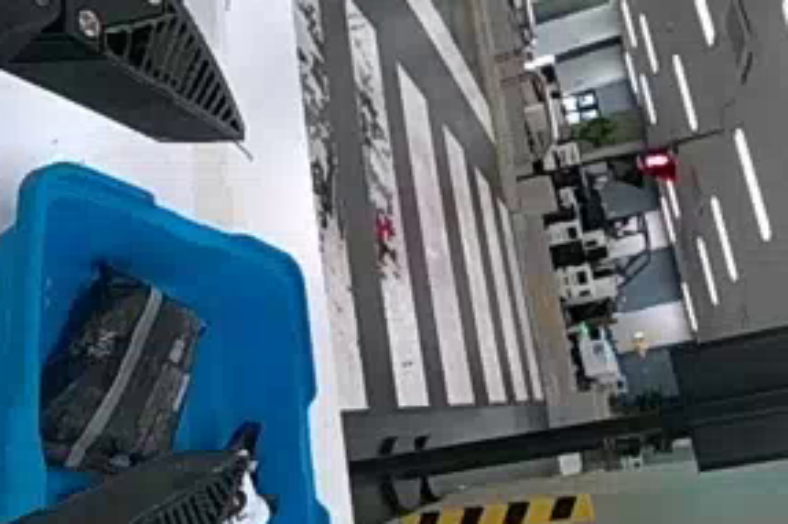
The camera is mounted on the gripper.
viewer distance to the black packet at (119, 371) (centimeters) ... 34.6
